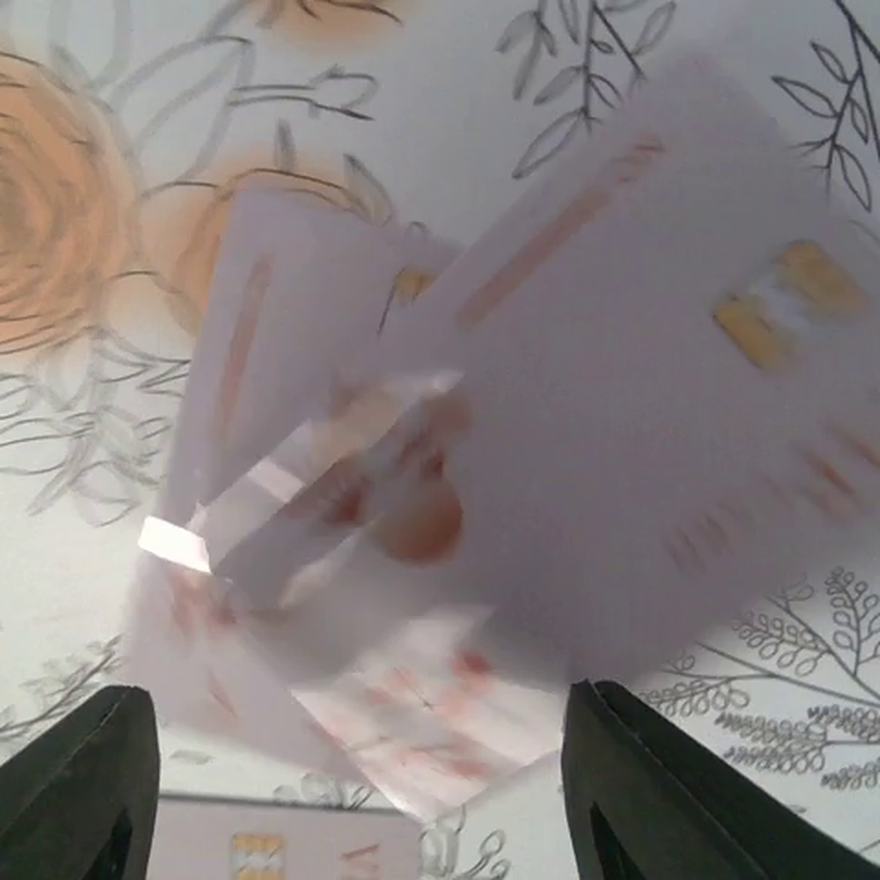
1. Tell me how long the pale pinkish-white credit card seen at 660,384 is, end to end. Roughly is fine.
100 millimeters
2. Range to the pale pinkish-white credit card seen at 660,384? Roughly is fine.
102 millimeters
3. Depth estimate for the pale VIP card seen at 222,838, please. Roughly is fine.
135 millimeters
